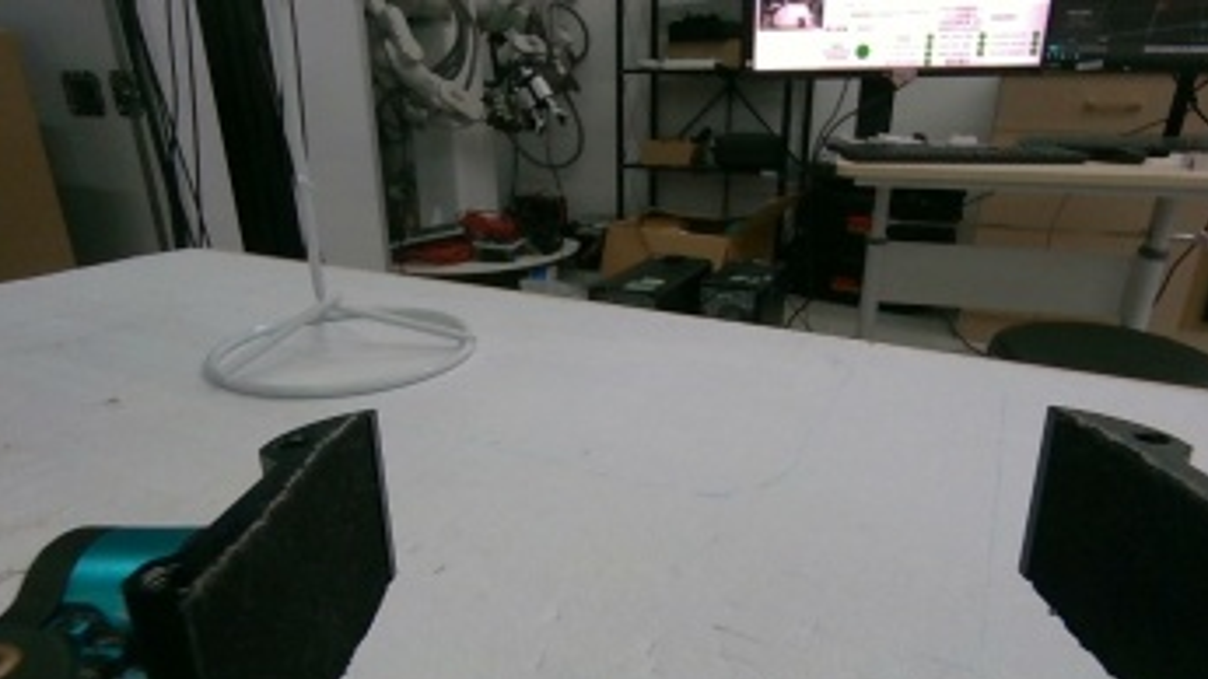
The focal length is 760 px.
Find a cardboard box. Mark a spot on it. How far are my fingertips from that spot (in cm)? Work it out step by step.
Where the fingertips would meet: pixel (686, 463), depth: about 11.2 cm
Cardboard box: pixel (726, 239), depth: about 252.2 cm
Forward = object depth - fingertip depth = 252.2 - 11.2 = 241.0 cm
Right of the fingertips: about 32.5 cm
Down from the fingertips: about -60.0 cm
Straight-line distance = sqrt(forward^2 + right^2 + down^2) = sqrt(241.0^2 + 32.5^2 + (-60.0)^2) = 250.5 cm
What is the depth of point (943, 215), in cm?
246.3
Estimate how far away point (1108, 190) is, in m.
1.237
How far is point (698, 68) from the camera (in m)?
2.871
